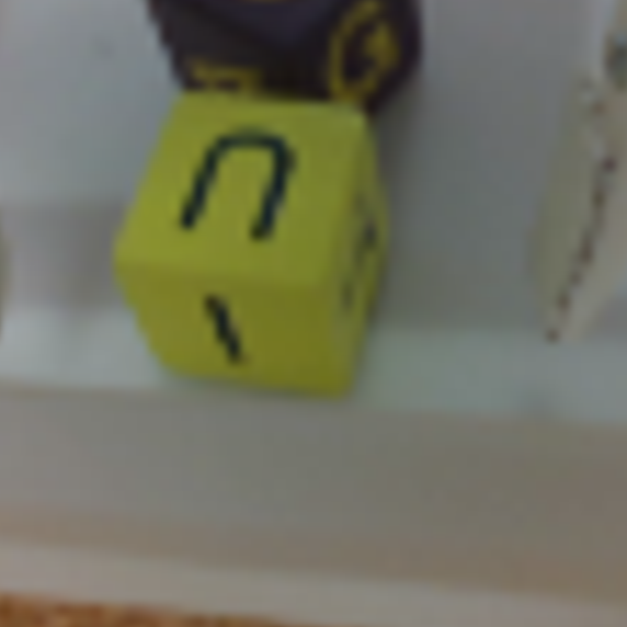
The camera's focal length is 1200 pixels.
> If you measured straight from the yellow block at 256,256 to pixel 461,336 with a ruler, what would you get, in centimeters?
It's about 4.3cm.
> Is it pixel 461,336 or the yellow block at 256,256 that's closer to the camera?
The nearer one is the yellow block at 256,256.
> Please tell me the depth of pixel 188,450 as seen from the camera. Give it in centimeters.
I'd say 10.3cm.
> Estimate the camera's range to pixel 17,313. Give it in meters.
0.206m, roughly.
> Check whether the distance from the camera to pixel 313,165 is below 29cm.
Yes
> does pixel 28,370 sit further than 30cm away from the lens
No
